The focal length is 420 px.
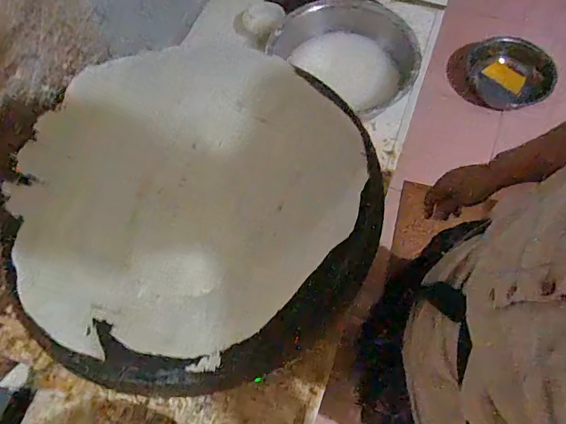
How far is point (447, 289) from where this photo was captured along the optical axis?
1.679ft

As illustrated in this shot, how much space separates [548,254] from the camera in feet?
0.95

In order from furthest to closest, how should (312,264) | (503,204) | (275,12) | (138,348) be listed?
(275,12) > (312,264) > (138,348) > (503,204)

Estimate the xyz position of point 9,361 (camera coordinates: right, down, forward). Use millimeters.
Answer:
(-522, 287, 835)

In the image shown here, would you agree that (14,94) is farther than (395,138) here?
No

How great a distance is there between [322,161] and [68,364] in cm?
44.2

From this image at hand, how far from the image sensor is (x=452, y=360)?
18.16 inches

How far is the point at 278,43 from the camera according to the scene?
40.41 inches

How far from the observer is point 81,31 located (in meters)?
0.82

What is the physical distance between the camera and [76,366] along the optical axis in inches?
21.57

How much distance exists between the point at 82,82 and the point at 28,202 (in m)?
0.22

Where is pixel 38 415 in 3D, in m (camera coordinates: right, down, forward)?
(-0.456, 0.383, 0.813)

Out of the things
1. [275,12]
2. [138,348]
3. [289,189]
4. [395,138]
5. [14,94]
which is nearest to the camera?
[138,348]

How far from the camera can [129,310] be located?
0.53m

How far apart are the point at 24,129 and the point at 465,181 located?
2.491 feet

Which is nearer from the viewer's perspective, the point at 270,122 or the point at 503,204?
the point at 503,204

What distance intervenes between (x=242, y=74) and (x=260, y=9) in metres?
0.50

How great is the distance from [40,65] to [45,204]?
0.29 m

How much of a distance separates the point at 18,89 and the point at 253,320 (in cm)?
56.6

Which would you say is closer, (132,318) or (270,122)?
(132,318)

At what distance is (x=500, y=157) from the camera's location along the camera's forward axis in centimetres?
61.6

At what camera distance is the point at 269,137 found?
65.0 centimetres

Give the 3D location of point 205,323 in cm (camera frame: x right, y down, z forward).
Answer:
(-9.5, 13.9, 52.4)
